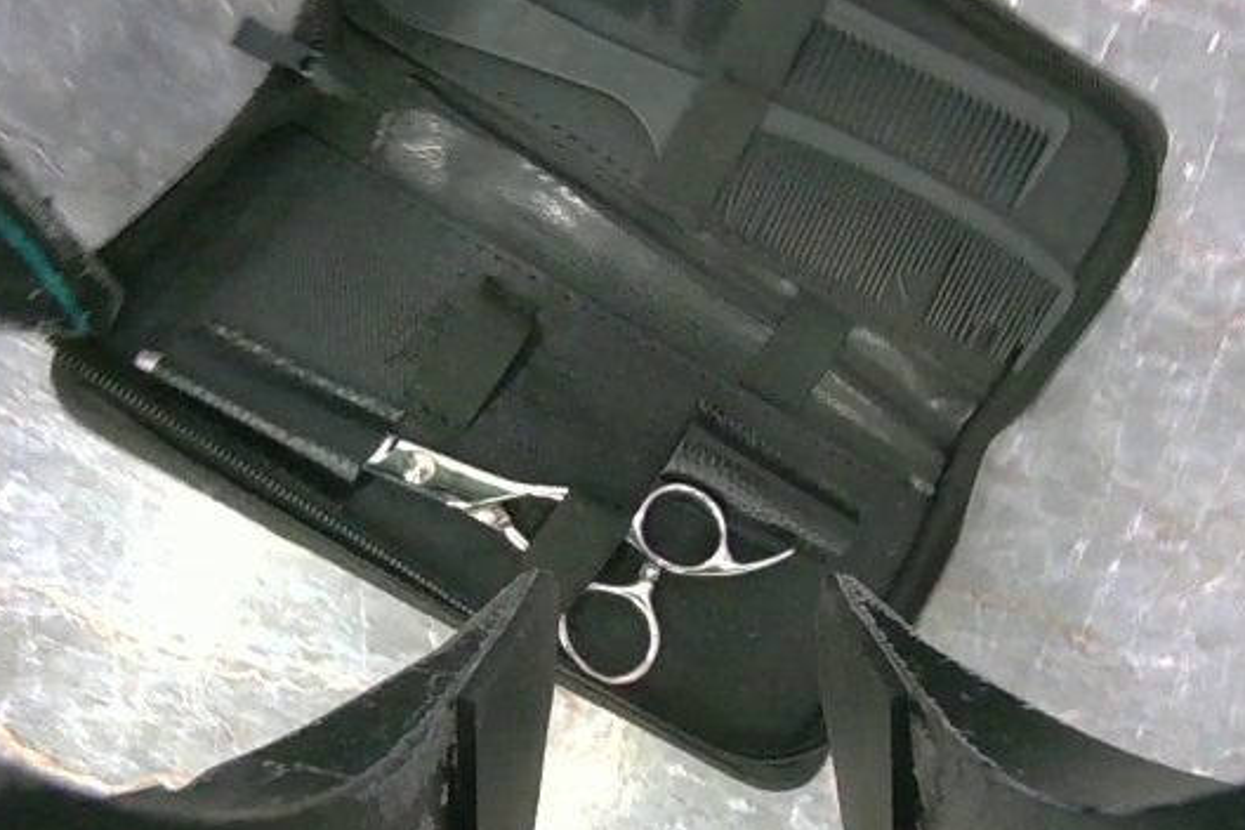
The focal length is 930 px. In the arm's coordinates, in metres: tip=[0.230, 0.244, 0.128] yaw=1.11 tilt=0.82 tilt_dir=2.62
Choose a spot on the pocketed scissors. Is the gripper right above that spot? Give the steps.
Pocketed scissors: pixel (460, 486)
Where the gripper would land: (669, 527)
Gap right in the picture ≈ -0.055 m
Gap up in the picture ≈ 0.012 m
Picture right, in the arm's axes = (cos(yaw), sin(yaw)) = (cos(1.11), sin(1.11)) = (0.445, 0.896)
Picture up, in the arm's axes = (-sin(yaw), cos(yaw)) = (-0.896, 0.445)
Move = gap right × picture right + gap up × picture up = -0.055 × (0.445, 0.896) + 0.012 × (-0.896, 0.445) = (-0.035, -0.044) m
Goal = tip + move = (0.230, 0.244) + (-0.035, -0.044) = (0.195, 0.200) m
Length of the move = √((-0.035)² + (-0.044)²) = 0.056 m
Lined up (within 0.02 m)? 0.056 ≥ 0.02, so no
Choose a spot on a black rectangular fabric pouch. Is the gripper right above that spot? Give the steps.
Black rectangular fabric pouch: pixel (607, 199)
Where the gripper would land: (669, 527)
Gap right in the picture ≈ -0.017 m
Gap up in the picture ≈ 0.090 m
Picture right, in the arm's axes = (cos(yaw), sin(yaw)) = (cos(1.11), sin(1.11)) = (0.445, 0.896)
Picture up, in the arm's axes = (-sin(yaw), cos(yaw)) = (-0.896, 0.445)
Move = gap right × picture right + gap up × picture up = -0.017 × (0.445, 0.896) + 0.090 × (-0.896, 0.445) = (-0.088, 0.025) m
Goal = tip + move = (0.230, 0.244) + (-0.088, 0.025) = (0.142, 0.269) m
Length of the move = √((-0.088)² + 0.025²) = 0.091 m
Lined up (within 0.02 m)? 0.091 ≥ 0.02, so no
